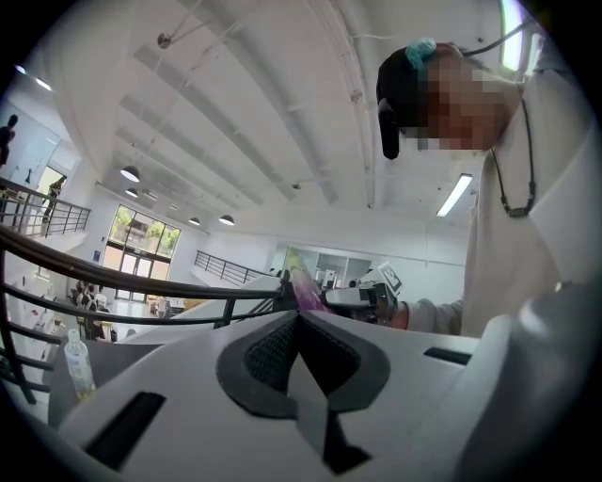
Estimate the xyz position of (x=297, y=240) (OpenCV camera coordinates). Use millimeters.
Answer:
(-9, -52, 4479)

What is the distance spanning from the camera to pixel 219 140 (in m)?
2.743

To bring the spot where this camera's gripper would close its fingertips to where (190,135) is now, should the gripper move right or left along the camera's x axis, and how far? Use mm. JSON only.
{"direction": "left", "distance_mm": 2683}

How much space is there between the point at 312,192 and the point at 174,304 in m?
7.724

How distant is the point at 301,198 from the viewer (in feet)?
14.741

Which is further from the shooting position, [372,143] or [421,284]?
[421,284]

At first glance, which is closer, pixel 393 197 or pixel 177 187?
pixel 393 197

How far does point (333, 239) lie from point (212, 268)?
5329 millimetres

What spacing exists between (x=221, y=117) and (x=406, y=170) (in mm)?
3772

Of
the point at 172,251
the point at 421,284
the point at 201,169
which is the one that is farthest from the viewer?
the point at 172,251

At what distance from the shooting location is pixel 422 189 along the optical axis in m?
2.350

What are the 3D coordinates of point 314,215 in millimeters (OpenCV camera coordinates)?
(525, -855, 4436)

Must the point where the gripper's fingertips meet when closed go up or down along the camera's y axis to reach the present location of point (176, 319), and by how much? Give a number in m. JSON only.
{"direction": "down", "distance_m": 0.368}

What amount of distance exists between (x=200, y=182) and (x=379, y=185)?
557.2 cm

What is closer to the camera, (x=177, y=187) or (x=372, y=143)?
(x=372, y=143)

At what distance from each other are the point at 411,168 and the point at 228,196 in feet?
18.780

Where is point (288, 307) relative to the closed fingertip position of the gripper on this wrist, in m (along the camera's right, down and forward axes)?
(-0.091, 0.506, 1.052)

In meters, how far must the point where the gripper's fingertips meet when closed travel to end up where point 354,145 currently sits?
2.948

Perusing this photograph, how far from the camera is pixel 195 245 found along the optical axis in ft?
20.670

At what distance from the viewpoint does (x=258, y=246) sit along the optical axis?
518.1 centimetres

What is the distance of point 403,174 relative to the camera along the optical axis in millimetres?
2248

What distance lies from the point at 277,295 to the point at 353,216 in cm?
339.0

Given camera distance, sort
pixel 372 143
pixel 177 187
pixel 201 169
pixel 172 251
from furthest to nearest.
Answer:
1. pixel 172 251
2. pixel 177 187
3. pixel 201 169
4. pixel 372 143

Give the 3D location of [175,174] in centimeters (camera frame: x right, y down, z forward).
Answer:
(-427.0, -236.1, 380.9)

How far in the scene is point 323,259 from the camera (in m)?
5.253

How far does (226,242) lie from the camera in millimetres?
5903

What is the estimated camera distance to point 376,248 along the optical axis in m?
3.361
